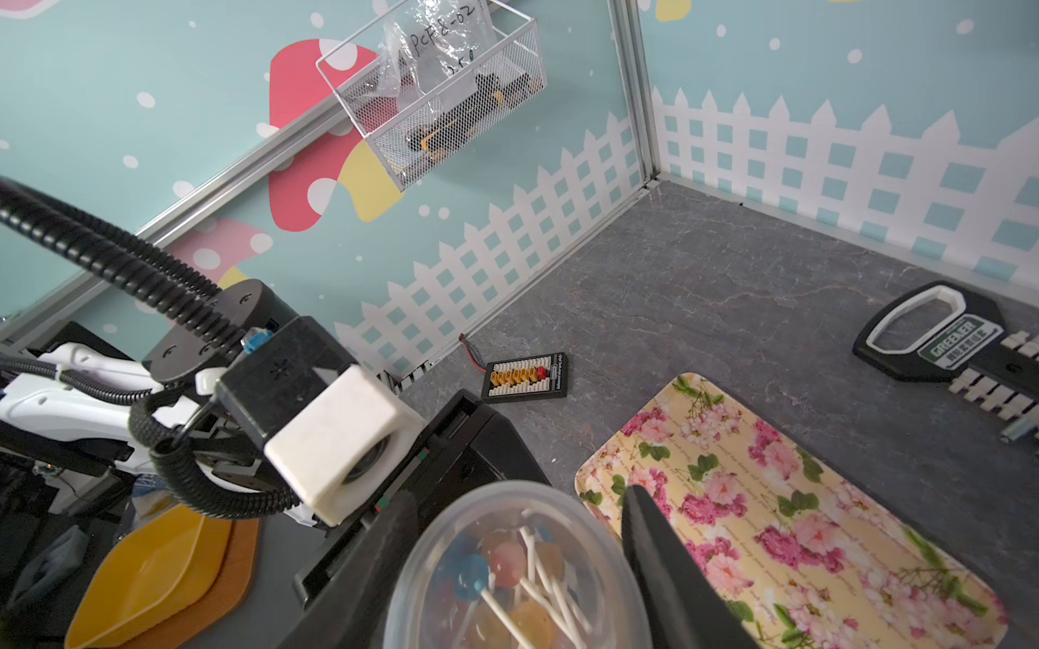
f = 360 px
What's the grasp width for the small connector board at (521,379)? (in meters)
Around 0.066 m
I need to know which is nearer the camera, the flowered tray or the small connector board at (521,379).
The flowered tray
